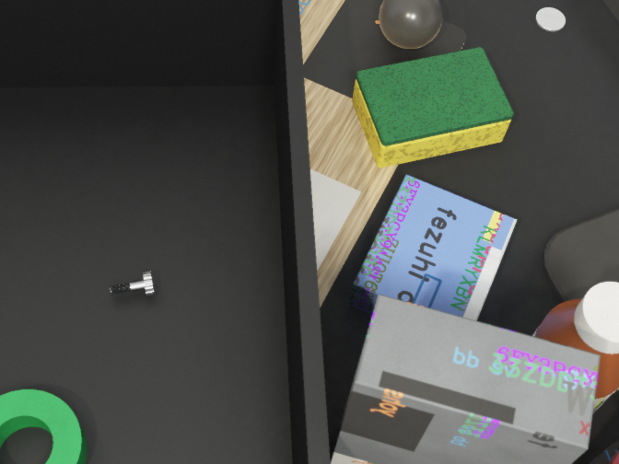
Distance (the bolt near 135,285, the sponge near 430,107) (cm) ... 21.1
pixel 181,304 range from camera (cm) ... 54.0
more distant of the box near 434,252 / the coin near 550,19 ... coin
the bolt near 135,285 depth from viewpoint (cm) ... 53.3
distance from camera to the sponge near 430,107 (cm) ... 58.3
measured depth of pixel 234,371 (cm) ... 52.2
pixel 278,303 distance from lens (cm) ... 54.4
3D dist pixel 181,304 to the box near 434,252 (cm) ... 14.9
